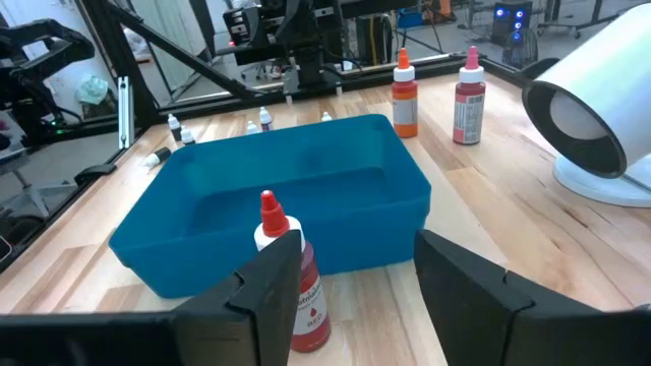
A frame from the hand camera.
Exercise: find the lateral displacement from the fingertips to the red-capped bottle at column 296, row 285.
1.8 cm to the left
how far is the red-capped bottle at column 296, row 285 off the gripper line vertically in the hand cam
0.4 cm down
